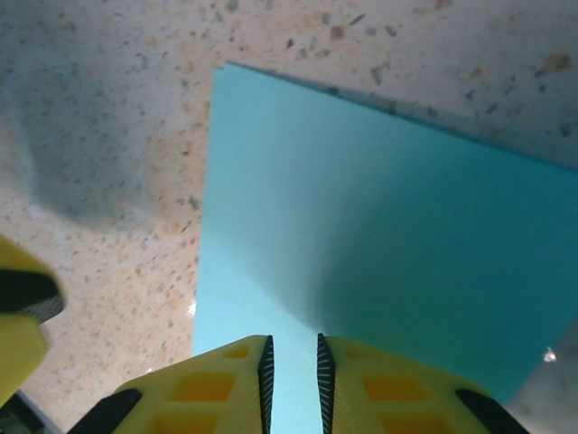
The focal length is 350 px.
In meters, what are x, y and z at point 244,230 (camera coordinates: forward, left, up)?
(0.108, 0.014, -0.003)

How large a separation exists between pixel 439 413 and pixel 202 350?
10.6cm

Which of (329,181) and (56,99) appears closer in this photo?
(329,181)

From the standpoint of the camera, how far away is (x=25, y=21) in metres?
0.131

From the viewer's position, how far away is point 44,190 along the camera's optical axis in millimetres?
167

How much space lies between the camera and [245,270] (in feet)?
0.373

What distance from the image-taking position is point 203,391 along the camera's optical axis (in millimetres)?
70

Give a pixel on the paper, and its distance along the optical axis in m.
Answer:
(379, 245), 0.086 m

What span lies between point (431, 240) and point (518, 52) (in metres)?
0.039

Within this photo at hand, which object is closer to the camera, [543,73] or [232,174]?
[543,73]

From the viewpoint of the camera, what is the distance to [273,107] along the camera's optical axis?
8.9cm

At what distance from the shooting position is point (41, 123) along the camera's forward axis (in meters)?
0.148

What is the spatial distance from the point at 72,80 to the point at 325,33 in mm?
102

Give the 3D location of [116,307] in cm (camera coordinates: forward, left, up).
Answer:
(16.7, 8.2, -4.1)

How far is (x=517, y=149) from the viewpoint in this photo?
0.215ft

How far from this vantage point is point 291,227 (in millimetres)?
99

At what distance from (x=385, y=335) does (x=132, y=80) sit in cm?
10.8

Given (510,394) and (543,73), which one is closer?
(543,73)
